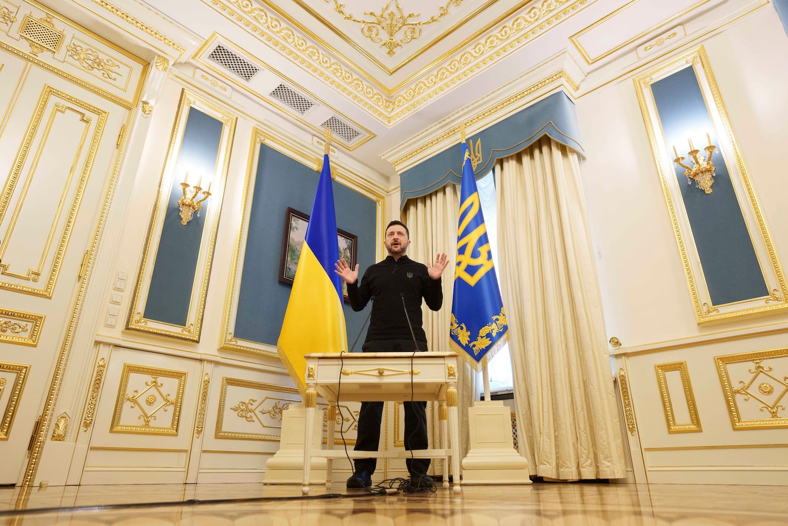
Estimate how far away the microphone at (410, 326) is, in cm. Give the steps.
Edge pixels: (402, 294), (416, 351)
True span parallel to the image plane ≈ 33.9 cm
Apparent span = √((416 - 402)² + (351 - 294)²) = 59 px
Focal length ≈ 460 px
Distance from the camera = focal length · true span / apparent span = 460 · 33.9 / 59 = 264.3 cm
